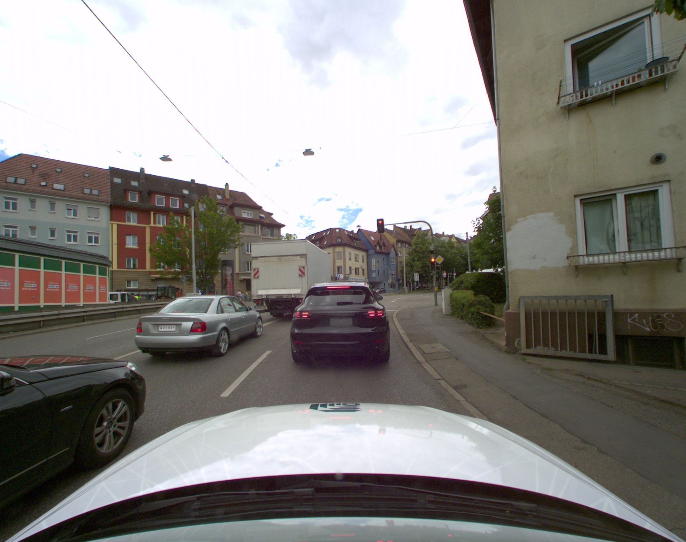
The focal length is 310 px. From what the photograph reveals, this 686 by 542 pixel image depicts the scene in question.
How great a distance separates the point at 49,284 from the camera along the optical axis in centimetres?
1428

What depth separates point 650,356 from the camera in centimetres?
540

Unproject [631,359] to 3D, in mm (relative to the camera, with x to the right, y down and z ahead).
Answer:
(4991, 1531, 5505)

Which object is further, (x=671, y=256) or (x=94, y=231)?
(x=94, y=231)

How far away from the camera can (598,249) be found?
5.90m

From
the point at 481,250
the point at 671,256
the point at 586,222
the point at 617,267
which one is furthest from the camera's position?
the point at 481,250

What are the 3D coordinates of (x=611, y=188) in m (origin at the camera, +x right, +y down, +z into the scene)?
(4.75, -1.42, 5.77)

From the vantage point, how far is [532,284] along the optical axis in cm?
629

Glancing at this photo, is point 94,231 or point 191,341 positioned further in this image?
point 94,231

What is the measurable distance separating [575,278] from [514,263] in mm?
1020

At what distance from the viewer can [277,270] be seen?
44.0 ft

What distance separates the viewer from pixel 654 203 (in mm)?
5526

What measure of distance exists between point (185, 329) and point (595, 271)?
785cm

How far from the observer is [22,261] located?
512 inches

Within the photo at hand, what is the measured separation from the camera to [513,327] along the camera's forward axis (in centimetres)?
629

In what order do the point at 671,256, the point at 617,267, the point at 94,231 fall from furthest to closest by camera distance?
the point at 94,231 > the point at 617,267 > the point at 671,256

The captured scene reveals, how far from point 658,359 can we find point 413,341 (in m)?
4.25

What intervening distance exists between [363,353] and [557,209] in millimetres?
4609

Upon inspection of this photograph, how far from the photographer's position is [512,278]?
6482 mm

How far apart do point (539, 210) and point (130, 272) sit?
50.1 metres

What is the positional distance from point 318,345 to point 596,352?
5183mm

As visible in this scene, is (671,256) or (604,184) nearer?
(671,256)

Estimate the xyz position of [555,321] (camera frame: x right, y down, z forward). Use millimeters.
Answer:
(3977, 954, 5931)
